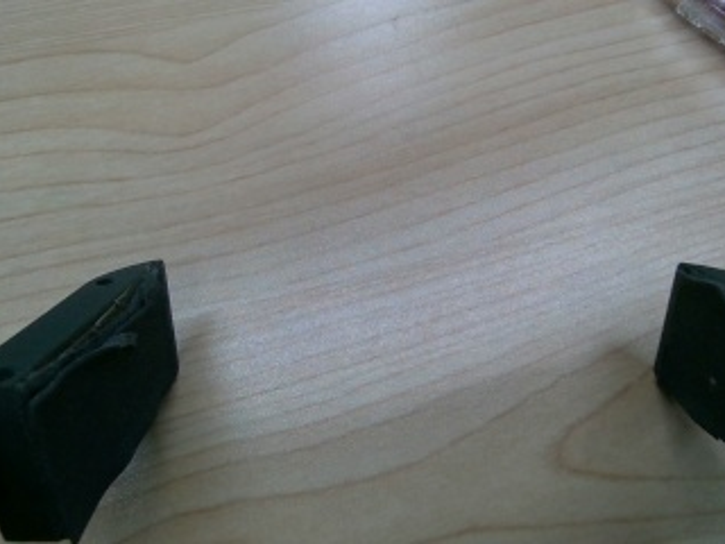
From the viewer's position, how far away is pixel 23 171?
0.384 feet

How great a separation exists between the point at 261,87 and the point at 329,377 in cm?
7.7

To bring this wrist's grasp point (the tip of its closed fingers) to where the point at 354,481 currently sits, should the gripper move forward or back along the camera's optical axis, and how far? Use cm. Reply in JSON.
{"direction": "back", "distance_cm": 2.4}

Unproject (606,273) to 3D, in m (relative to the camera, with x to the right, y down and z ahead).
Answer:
(0.052, 0.000, 0.104)

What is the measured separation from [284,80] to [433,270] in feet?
0.213

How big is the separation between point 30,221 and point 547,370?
117 mm

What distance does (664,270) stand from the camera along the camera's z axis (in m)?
0.104

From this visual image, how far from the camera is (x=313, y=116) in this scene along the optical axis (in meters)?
0.122

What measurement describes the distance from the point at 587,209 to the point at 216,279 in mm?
84

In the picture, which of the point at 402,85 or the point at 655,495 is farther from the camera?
the point at 402,85

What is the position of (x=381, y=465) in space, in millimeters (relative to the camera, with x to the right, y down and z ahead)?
(4, 35, 89)

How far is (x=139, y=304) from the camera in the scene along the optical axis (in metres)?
0.074

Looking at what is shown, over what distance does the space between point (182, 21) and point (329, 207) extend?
75 mm

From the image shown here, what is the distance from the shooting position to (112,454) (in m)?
0.069

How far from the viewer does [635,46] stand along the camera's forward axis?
0.430ft

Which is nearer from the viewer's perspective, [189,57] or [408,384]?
[408,384]

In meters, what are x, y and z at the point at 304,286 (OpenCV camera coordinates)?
(-0.012, 0.003, 0.104)

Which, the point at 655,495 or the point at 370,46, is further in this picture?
the point at 370,46

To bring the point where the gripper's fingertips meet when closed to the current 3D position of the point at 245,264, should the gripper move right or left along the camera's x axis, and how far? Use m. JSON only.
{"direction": "left", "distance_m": 0.036}

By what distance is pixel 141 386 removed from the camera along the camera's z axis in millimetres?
75

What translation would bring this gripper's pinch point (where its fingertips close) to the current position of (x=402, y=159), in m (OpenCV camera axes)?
(-0.001, -0.029, 0.005)

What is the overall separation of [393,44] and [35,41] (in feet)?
0.323

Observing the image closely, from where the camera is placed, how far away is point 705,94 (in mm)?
124

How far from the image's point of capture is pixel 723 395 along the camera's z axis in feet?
0.234

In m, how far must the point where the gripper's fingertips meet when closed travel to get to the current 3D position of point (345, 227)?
0.019
